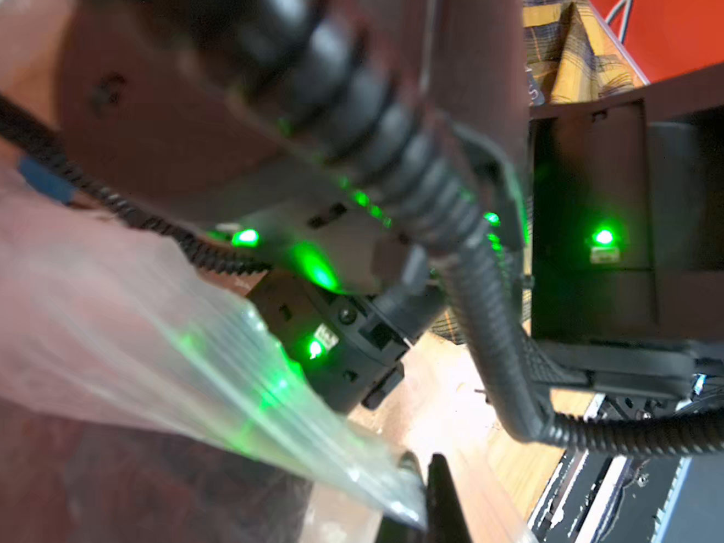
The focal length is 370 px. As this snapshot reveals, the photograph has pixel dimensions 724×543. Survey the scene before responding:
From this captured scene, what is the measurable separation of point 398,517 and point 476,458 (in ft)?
0.784

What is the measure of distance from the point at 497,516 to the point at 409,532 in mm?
261

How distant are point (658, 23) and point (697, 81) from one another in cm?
55.6

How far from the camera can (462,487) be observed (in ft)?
0.901

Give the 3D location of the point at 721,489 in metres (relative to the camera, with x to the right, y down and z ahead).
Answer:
(0.366, 0.210, 0.325)

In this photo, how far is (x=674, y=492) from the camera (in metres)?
0.313

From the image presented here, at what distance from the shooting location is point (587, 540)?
0.941ft

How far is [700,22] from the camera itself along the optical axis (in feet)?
1.283

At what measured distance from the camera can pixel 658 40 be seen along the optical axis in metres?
0.436

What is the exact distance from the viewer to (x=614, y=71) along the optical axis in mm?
328

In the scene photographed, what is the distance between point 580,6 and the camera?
0.327 meters

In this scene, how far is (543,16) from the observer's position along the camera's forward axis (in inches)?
12.16

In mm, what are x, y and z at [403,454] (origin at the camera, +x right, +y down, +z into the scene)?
(13, 50, 108)

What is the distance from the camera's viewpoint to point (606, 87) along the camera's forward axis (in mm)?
317

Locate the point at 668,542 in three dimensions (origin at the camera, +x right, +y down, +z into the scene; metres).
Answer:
(0.281, 0.235, 0.302)

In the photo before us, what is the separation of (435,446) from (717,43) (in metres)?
0.562
